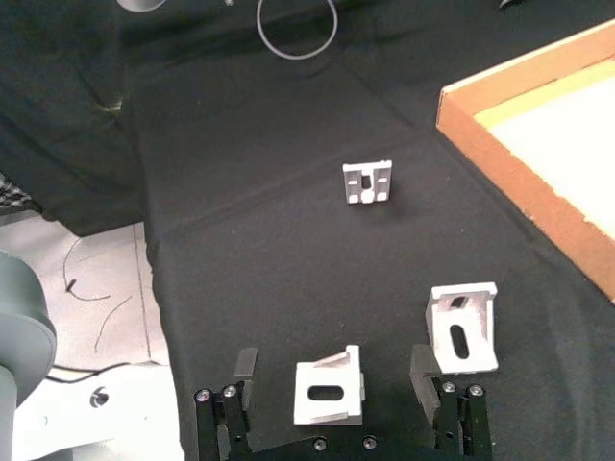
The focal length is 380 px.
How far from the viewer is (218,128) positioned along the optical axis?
1.270 feet

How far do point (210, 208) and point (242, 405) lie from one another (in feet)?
0.724

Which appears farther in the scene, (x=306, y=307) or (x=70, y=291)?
(x=70, y=291)

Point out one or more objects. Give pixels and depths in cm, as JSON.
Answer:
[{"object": "angle iron", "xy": [331, 391], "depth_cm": 22.1}]

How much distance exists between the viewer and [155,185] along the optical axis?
353 mm

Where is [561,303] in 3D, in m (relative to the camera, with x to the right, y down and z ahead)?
(0.166, 0.047, 0.244)

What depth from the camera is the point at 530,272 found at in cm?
25.8

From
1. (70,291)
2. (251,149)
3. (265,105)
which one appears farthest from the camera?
(70,291)

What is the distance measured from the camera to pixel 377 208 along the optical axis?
11.99 inches

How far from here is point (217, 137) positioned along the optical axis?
380mm

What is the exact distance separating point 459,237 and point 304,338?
136mm

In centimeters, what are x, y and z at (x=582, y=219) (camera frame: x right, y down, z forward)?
(17.2, -0.7, 23.4)

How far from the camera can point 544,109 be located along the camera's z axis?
33.9 cm

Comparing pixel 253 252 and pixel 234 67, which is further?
pixel 234 67

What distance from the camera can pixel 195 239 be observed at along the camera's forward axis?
0.312 metres

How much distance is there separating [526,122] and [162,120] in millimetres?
359

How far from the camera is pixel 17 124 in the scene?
92.0 centimetres

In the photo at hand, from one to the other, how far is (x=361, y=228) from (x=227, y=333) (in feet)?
0.417
